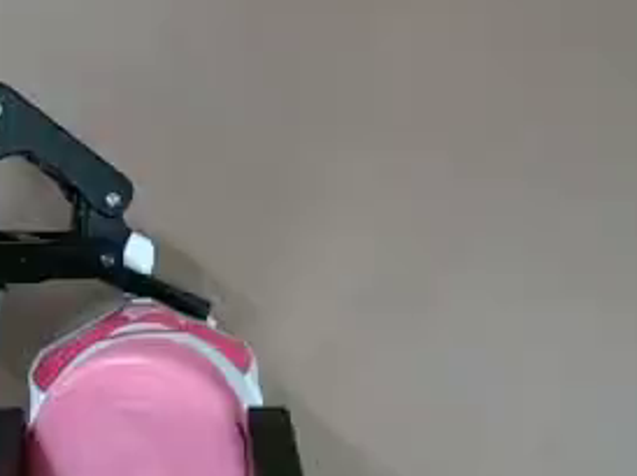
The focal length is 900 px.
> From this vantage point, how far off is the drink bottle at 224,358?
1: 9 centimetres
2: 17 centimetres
2: 17 centimetres
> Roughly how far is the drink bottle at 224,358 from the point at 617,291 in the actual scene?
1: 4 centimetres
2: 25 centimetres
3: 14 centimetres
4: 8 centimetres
2: 25 centimetres
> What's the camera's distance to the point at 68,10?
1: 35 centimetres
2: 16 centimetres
1: 35 centimetres
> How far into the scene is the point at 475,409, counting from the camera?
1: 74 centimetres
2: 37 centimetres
2: 37 centimetres
